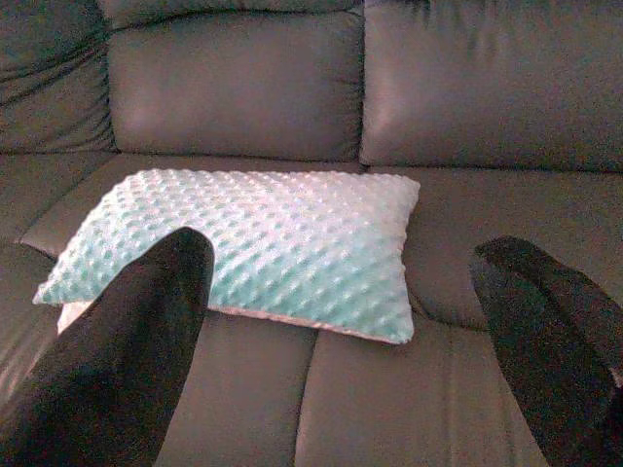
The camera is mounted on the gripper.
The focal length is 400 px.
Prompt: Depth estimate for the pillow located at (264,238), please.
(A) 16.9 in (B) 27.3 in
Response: A

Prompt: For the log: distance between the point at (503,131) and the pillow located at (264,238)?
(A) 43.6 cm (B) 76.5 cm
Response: A

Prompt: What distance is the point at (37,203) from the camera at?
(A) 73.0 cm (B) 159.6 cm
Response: A

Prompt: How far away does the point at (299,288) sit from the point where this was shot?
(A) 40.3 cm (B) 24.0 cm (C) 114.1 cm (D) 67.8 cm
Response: A

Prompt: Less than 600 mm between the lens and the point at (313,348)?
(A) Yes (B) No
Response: A

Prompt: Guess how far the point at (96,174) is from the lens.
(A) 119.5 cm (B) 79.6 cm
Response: B

